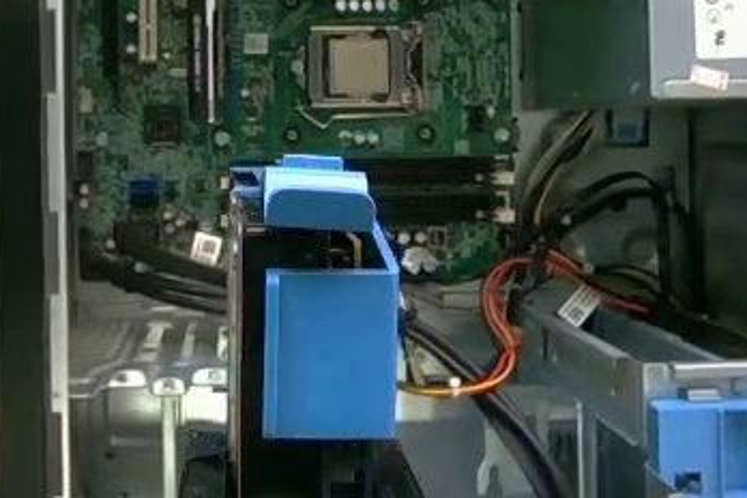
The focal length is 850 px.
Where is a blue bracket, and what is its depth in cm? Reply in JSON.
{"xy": [329, 318], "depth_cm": 12.2}
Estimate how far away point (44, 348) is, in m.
0.312
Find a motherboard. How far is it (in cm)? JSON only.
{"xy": [269, 11], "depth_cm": 47.3}
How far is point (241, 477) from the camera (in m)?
0.133
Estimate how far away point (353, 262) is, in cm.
12.9
